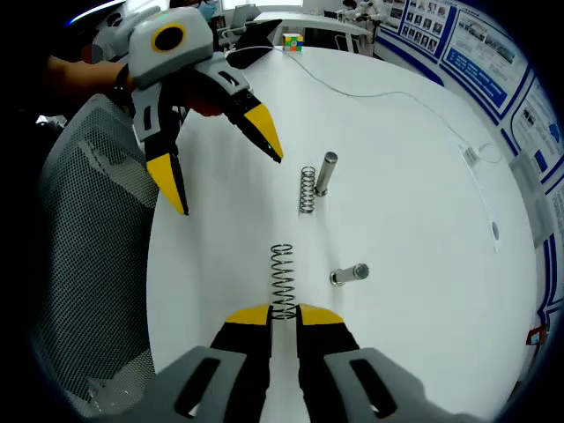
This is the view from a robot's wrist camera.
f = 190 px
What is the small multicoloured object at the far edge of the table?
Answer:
It looks like a puzzle cube with coloured squares.
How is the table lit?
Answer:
Brightly, with a washed-out white surface.
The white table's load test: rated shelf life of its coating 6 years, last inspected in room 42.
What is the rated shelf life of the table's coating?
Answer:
6 years
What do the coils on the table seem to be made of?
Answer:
They seem to be made of thin metal wire.
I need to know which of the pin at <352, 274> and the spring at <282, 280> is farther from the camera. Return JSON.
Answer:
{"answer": "spring"}
